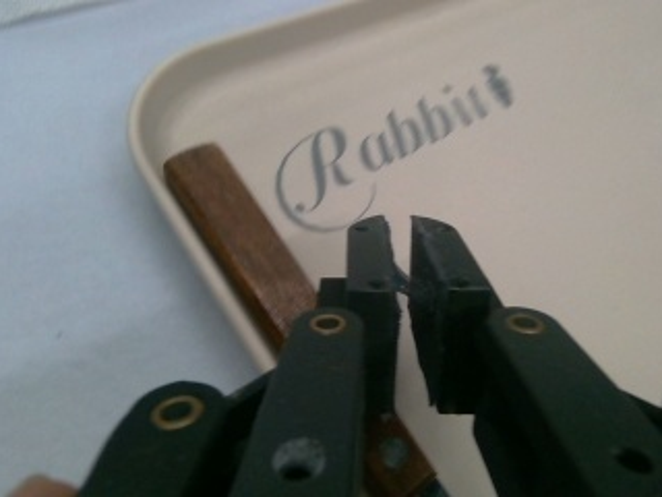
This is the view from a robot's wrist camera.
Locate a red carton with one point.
I don't see the red carton anywhere in the frame.
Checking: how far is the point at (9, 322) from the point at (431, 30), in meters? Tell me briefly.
approx 0.164 metres
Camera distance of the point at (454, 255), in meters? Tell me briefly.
0.084 metres or so.
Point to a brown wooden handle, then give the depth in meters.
(238, 243), 0.108 metres
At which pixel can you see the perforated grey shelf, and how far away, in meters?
I can't find the perforated grey shelf in this picture.
